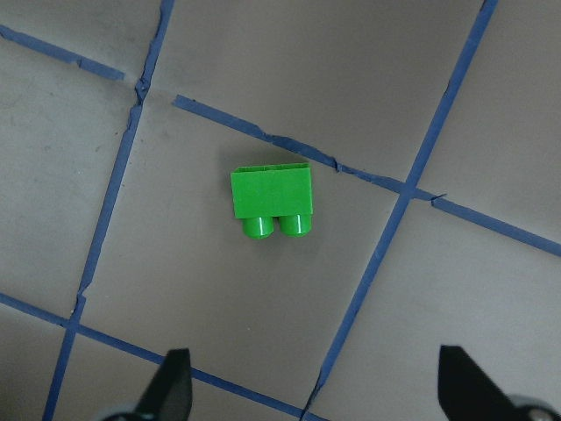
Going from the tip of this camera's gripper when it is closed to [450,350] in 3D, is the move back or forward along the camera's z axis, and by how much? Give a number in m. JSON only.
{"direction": "back", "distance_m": 0.022}

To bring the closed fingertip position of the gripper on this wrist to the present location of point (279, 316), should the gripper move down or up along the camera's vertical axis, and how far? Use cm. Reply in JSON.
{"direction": "down", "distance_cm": 4.0}

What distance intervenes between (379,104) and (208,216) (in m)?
0.173

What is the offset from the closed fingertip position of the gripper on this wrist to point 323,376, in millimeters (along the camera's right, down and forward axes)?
(24, 100, 224)

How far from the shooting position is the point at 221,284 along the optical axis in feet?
1.219

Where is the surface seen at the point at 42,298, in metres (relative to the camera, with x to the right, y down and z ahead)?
(-0.234, 0.087, 0.388)

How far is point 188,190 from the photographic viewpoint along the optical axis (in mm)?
356

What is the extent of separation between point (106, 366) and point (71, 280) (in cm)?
9.3

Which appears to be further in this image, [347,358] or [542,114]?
[347,358]

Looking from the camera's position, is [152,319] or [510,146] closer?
[510,146]

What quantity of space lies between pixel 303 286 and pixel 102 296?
191 mm

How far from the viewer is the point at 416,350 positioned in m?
0.371

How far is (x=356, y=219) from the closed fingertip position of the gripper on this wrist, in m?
0.203

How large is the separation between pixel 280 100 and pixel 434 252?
18.4cm

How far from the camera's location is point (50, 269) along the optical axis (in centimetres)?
38.1

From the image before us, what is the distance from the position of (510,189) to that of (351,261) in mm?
145

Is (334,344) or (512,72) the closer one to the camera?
(512,72)

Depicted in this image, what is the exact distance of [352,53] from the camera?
0.322m

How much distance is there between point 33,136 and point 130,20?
0.133m

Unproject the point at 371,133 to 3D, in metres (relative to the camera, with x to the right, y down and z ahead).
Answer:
(0.070, -0.061, 0.334)

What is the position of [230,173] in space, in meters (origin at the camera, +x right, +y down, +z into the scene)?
(-0.047, -0.030, 0.349)

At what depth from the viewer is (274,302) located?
37.2 cm

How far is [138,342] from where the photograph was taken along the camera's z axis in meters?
0.390

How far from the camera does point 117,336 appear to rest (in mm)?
391

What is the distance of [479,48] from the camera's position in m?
0.315
